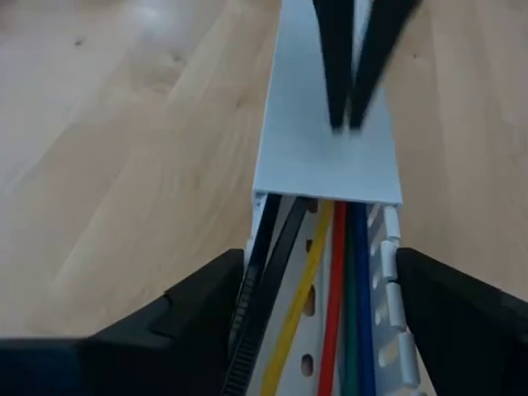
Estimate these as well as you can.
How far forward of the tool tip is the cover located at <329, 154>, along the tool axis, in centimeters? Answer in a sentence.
The forward distance from the fingertips along the approach axis to the cover located at <329, 154> is 2 centimeters.
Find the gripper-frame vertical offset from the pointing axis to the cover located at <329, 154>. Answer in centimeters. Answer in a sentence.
The up/down offset of the cover located at <329, 154> from the tool axis, in the tool frame, is 3 centimeters up.
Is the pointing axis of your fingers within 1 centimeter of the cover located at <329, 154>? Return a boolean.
false
